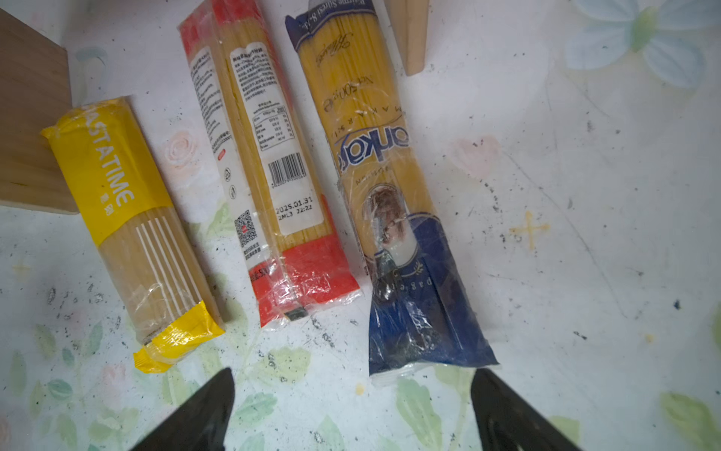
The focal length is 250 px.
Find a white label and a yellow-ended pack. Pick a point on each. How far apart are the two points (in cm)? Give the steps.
White label: pixel (296, 204), depth ≈ 19.9 cm
Yellow-ended pack: pixel (101, 152), depth ≈ 24.4 cm
Offset in the image plane ≈ 20.5 cm
Depth offset = 24.4 - 19.9 = 4.5 cm
Distance = √(offset in the image plane² + depth offset²) = √(20.5² + 4.5²) = 21.0 cm
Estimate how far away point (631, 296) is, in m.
0.169
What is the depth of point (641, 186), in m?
0.173
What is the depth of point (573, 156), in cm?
18.4
